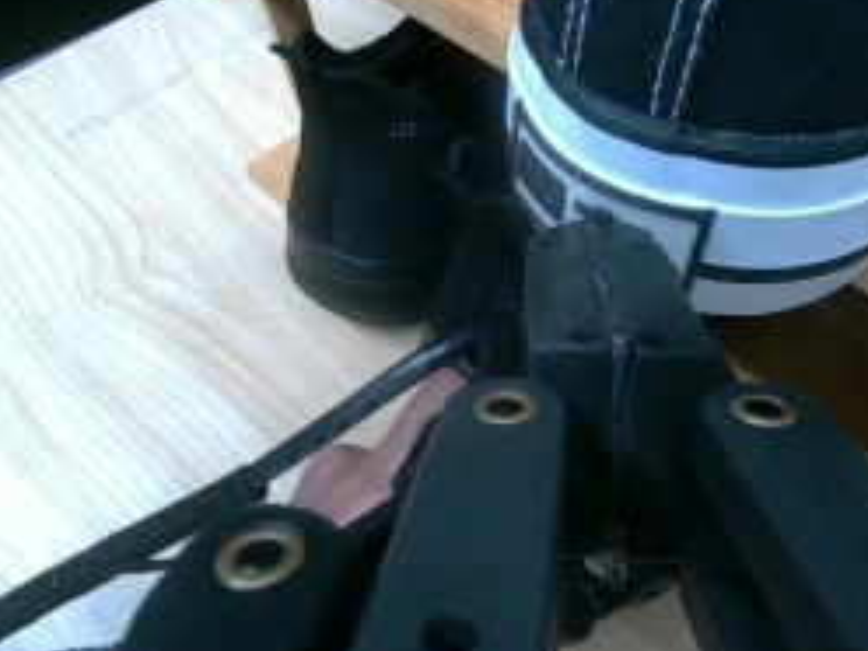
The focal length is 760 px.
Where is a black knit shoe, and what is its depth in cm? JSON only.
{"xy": [393, 96], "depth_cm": 26.1}
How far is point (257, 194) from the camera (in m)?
0.396
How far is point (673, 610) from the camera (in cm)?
26.7
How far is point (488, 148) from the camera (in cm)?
23.2
